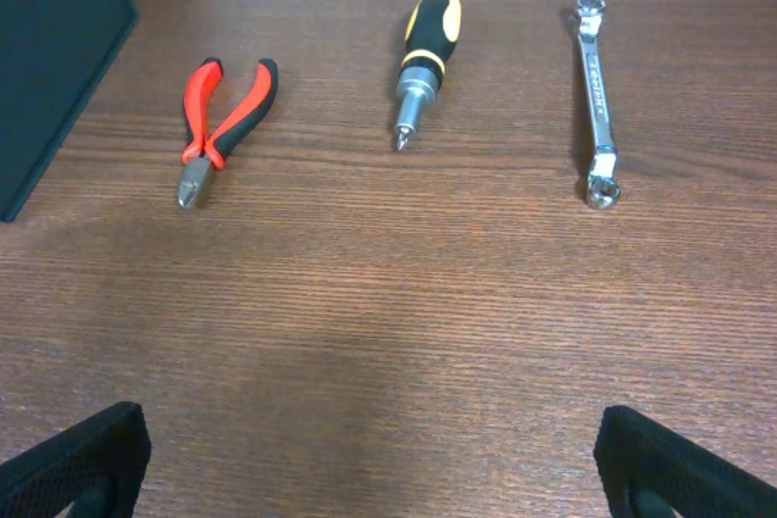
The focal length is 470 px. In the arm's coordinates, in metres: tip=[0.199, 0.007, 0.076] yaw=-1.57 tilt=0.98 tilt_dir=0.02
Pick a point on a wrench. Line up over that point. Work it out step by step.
Wrench: at (594, 100)
Where the gripper would land: (377, 481)
Gap right in the image ≈ 0.123 m
Gap up in the image ≈ 0.195 m
Image right, in the arm's axes = (cos(yaw), sin(yaw)) = (cos(-1.57), sin(-1.57)) = (0.001, -1.000)
Image up, in the arm's axes = (-sin(yaw), cos(yaw)) = (1.000, 0.001)
Move = gap right · image right + gap up · image up = 0.123 · (0.001, -1.000) + 0.195 · (1.000, 0.001) = (0.195, -0.123) m
New position = tip + move = (0.199, 0.007) + (0.195, -0.123) = (0.394, -0.116) m
Distance to move = √(0.195² + (-0.123)²) = 0.231 m
Already lined up (within 0.02 m)? 0.231 ≥ 0.02, so no
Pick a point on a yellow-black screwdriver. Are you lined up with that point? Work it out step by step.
Yellow-black screwdriver: at (423, 58)
Where the gripper would land: (377, 481)
Gap right in the image ≈ 0.026 m
Gap up in the image ≈ 0.209 m
Image right, in the arm's axes = (cos(yaw), sin(yaw)) = (cos(-1.57), sin(-1.57)) = (0.001, -1.000)
Image up, in the arm's axes = (-sin(yaw), cos(yaw)) = (1.000, 0.001)
Move = gap right · image right + gap up · image up = 0.026 · (0.001, -1.000) + 0.209 · (1.000, 0.001) = (0.209, -0.026) m
New position = tip + move = (0.199, 0.007) + (0.209, -0.026) = (0.408, -0.019) m
Distance to move = √(0.209² + (-0.026)²) = 0.211 m
Lined up (within 0.02 m)? 0.211 ≥ 0.02, so no
